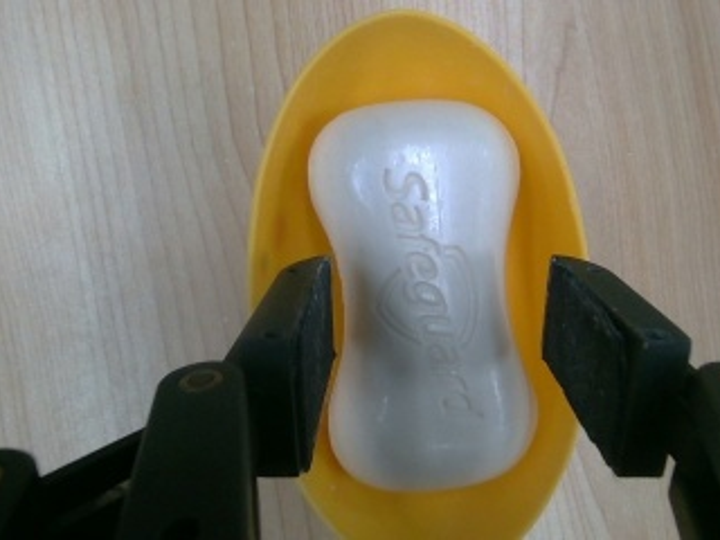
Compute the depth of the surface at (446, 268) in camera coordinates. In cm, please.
It's 9.2 cm away.
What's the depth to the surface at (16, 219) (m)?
It's 0.171 m away.
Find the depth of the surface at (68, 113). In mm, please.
It's 170 mm away.
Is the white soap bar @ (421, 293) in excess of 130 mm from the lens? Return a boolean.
False
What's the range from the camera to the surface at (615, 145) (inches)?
The depth is 6.3 in.
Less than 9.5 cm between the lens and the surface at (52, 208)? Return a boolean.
False
